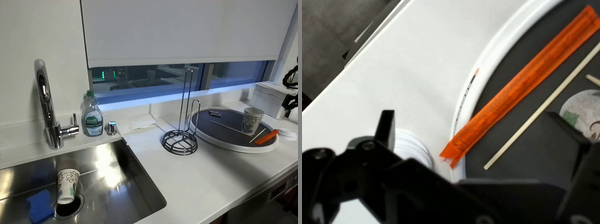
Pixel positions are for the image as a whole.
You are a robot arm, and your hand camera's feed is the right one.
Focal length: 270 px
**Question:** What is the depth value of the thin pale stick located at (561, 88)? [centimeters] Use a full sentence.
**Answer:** The range from the camera to the thin pale stick located at (561, 88) is 28.2 centimeters.

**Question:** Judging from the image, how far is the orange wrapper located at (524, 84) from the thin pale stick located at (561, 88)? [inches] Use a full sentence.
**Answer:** The estimated distance from the thin pale stick located at (561, 88) to the orange wrapper located at (524, 84) is 1.7 inches.

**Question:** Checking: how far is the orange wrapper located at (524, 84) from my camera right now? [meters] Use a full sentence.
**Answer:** The orange wrapper located at (524, 84) is at a depth of 0.275 meters.

